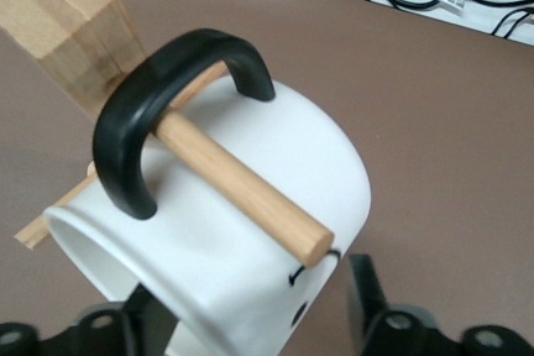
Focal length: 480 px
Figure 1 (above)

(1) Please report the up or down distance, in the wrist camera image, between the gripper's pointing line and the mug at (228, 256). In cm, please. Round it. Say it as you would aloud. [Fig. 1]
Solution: Up: two centimetres.
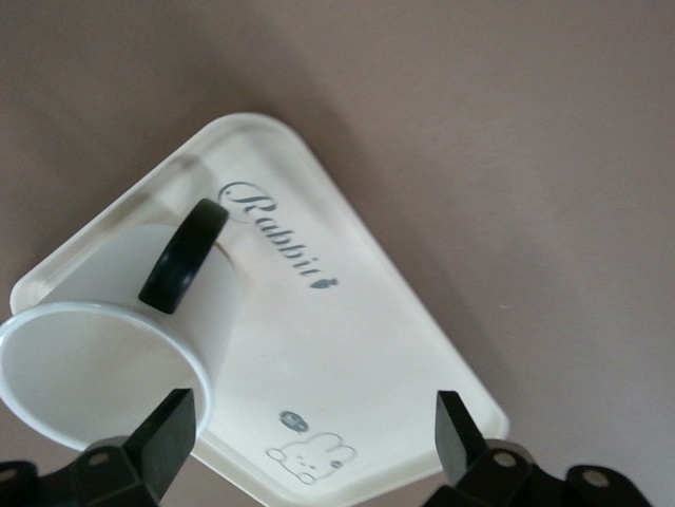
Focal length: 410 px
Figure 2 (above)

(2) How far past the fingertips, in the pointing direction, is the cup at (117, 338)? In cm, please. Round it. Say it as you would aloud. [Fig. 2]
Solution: Seven centimetres.
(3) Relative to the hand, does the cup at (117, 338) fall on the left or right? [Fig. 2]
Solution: Left.
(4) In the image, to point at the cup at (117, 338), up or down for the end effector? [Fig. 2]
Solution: Up.
